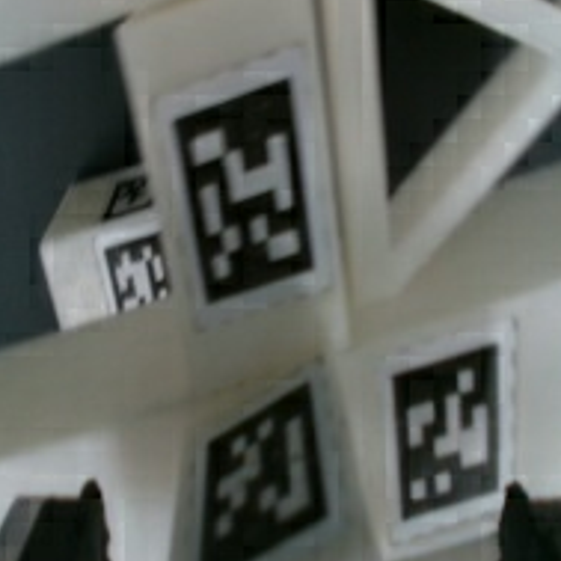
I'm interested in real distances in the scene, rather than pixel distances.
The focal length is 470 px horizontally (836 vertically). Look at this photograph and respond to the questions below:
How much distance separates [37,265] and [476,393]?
16.5 cm

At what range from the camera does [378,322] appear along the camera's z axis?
9.1 centimetres

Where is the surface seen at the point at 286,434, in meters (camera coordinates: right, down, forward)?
(0.001, 0.014, 0.078)

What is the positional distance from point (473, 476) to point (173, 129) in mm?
70

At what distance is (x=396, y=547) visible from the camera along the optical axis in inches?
3.94

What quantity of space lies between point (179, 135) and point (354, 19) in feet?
0.106

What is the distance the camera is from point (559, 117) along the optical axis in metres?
0.180

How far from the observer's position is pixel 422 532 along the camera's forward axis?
0.325ft

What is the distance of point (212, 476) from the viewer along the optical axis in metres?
0.072

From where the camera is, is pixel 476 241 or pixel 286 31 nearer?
pixel 286 31

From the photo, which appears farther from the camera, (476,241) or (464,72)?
(464,72)

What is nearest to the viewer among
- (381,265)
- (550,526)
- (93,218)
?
(550,526)

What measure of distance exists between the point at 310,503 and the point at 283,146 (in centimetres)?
3.3

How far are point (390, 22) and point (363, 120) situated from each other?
95 mm

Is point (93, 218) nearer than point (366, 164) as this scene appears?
No

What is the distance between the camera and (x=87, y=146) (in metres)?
0.176

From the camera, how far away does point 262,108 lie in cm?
7.7

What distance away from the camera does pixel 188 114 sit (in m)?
0.077

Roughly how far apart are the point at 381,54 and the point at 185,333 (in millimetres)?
114

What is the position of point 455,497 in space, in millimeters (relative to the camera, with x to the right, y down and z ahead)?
(36, 25, 97)

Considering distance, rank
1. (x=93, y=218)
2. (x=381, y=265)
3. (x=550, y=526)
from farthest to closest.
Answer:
(x=93, y=218) → (x=381, y=265) → (x=550, y=526)

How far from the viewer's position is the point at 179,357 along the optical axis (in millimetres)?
99

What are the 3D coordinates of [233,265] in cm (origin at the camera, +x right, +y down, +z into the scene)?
(-0.9, -0.2, 8.4)
